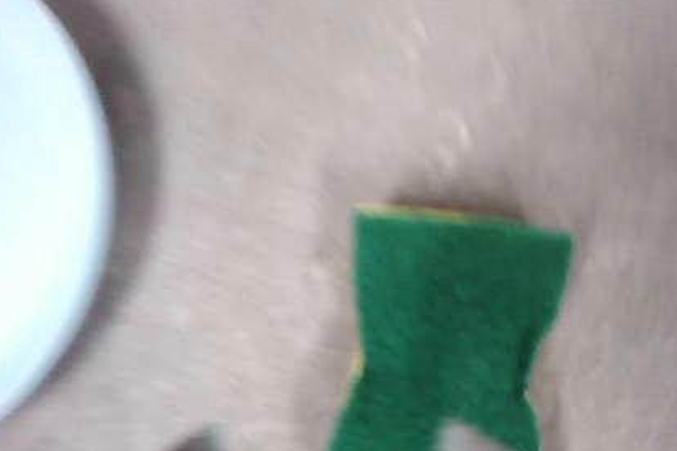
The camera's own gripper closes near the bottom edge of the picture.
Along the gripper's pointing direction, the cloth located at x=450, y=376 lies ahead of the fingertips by 0.09 m.
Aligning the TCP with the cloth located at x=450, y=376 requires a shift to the right.
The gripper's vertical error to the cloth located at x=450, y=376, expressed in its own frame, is 0.03 m down.
